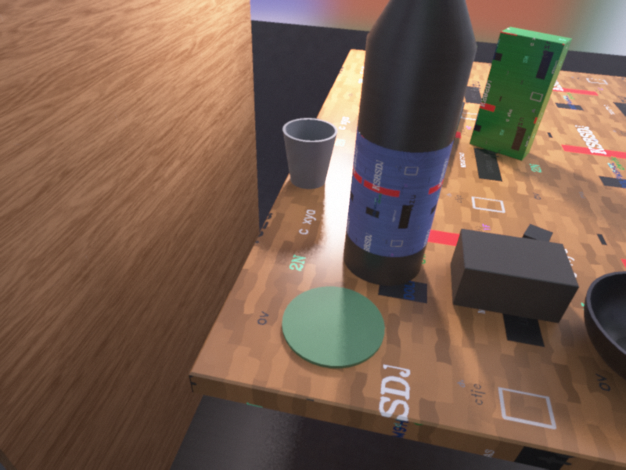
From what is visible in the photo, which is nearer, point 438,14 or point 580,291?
point 438,14

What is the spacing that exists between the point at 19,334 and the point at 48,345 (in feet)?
0.20

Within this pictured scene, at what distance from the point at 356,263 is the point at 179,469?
3.034ft

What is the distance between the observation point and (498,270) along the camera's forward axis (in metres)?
0.42

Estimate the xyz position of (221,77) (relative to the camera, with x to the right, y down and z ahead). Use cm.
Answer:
(-21.4, -36.6, 103.8)

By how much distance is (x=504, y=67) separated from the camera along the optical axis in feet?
2.15

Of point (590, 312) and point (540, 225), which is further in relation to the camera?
point (540, 225)

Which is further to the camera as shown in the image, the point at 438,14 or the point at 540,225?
the point at 540,225

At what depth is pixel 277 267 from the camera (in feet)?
1.59

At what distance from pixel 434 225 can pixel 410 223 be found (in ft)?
0.49

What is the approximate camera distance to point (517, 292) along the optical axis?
42.4 centimetres

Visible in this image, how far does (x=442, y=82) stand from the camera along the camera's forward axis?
13.37 inches

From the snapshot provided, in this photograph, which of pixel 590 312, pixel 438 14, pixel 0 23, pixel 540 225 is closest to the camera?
pixel 438 14

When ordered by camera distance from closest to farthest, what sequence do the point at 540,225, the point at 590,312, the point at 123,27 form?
the point at 590,312
the point at 540,225
the point at 123,27

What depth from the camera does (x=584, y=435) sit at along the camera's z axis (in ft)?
1.14

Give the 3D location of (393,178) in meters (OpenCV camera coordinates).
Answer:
(0.070, -0.049, 0.392)

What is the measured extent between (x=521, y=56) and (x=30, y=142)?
2.139 ft

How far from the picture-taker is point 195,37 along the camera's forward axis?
87.9 cm

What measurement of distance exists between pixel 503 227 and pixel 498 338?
0.19m

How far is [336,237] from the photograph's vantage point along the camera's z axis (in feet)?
1.74

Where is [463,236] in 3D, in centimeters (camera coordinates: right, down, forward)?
(15.5, 0.1, 45.8)

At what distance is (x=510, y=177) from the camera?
0.66 meters

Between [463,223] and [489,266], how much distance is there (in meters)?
0.15
